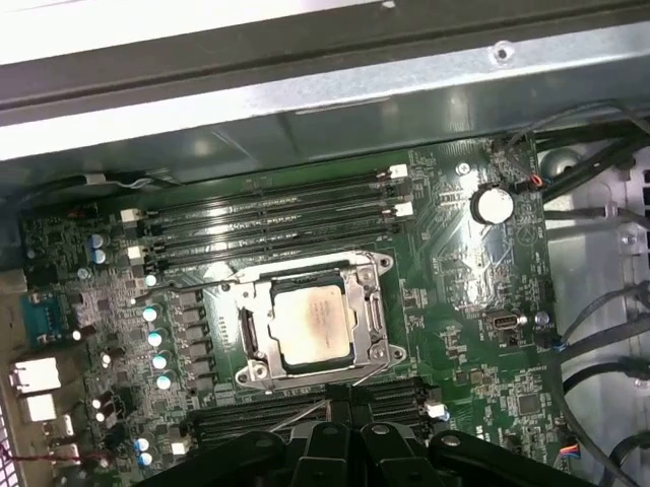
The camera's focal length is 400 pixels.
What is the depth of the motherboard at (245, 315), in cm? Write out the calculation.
Physical size ~ 31.1 cm
Edges: (27, 327), (554, 298)
Apparent size = sqrt((554 - 27)**2 + (327 - 298)**2) = 528 px
Depth = focal length * physical size / apparent size = 400 * 31.1 / 528 = 23.6 cm
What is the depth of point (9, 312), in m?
0.22
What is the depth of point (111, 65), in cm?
8.2
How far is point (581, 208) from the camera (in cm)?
25.2
